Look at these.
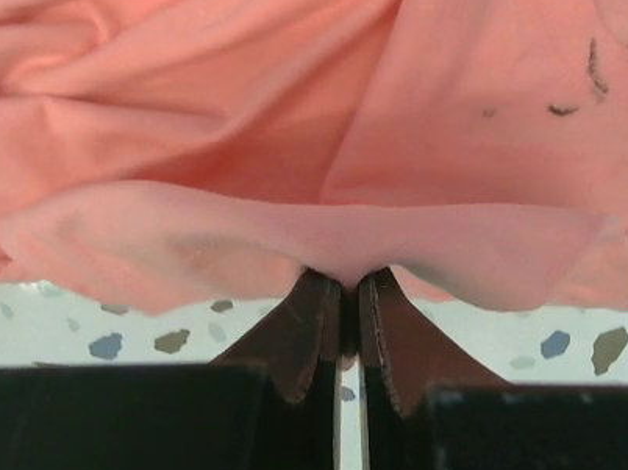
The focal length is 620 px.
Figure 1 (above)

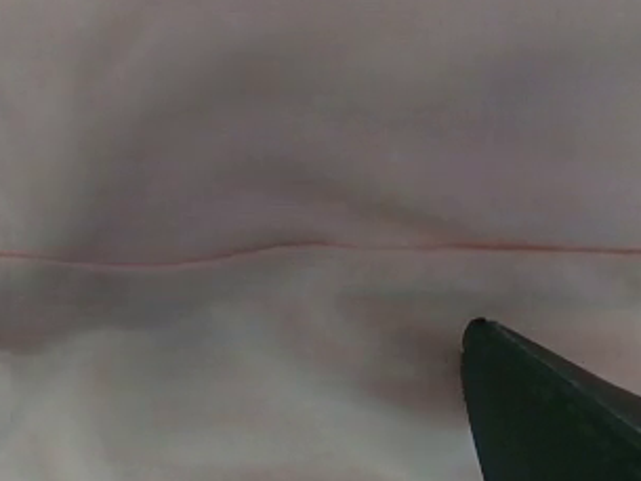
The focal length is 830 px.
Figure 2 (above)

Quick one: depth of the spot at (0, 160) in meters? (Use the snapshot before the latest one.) 0.252
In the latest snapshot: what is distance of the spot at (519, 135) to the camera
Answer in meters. 0.143
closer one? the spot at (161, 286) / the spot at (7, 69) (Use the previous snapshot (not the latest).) spot at (161, 286)
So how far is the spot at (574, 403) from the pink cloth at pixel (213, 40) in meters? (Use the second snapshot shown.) 0.076
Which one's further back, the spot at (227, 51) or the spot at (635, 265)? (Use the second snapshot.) spot at (635, 265)
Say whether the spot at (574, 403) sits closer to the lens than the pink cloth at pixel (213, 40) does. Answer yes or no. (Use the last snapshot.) Yes
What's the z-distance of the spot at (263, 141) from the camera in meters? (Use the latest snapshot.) 0.140
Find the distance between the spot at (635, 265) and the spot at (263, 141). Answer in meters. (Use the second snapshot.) 0.072
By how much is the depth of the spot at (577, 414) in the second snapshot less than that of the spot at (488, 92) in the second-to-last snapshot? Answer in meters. 0.131
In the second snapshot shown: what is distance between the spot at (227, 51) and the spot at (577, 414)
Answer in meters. 0.075
